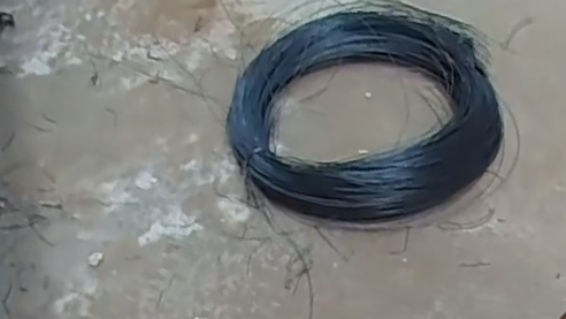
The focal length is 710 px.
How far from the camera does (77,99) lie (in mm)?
917

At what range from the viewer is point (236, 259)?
713mm

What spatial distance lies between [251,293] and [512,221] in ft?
0.900

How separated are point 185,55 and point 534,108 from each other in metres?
0.451

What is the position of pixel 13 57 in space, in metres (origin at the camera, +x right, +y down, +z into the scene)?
(-0.348, -0.132, 0.986)

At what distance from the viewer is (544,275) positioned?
0.652 meters

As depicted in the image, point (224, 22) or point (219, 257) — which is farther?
point (224, 22)

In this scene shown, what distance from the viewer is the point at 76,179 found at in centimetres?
82.0

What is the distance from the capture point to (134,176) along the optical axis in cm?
80.9

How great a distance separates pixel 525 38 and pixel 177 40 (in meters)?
0.458

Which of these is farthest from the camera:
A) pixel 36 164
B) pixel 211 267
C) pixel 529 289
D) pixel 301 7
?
pixel 301 7

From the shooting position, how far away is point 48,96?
3.022ft

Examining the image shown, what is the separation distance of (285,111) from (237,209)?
0.149 m

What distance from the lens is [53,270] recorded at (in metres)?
0.735

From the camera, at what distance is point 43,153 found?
0.846 metres

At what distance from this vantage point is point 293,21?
36.97 inches

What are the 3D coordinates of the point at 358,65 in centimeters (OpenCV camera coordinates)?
(9.4, -11.6, 87.5)

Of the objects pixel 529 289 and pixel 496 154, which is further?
pixel 496 154

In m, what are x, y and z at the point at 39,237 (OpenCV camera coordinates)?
(-0.250, 0.082, 0.766)

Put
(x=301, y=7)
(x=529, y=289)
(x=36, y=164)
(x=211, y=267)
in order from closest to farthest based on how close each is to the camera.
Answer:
(x=529, y=289)
(x=211, y=267)
(x=36, y=164)
(x=301, y=7)

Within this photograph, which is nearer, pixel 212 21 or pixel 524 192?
pixel 524 192

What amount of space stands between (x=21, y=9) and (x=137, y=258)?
48.8 cm

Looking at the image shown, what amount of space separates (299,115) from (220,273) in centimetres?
22.6
